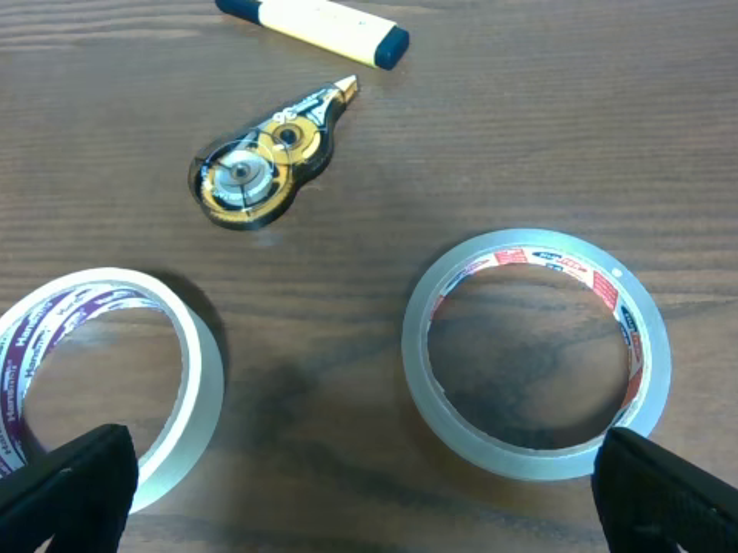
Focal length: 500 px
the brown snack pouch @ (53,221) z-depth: not found
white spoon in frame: no
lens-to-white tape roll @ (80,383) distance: 19.9 centimetres
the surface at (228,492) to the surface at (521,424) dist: 10.8 centimetres
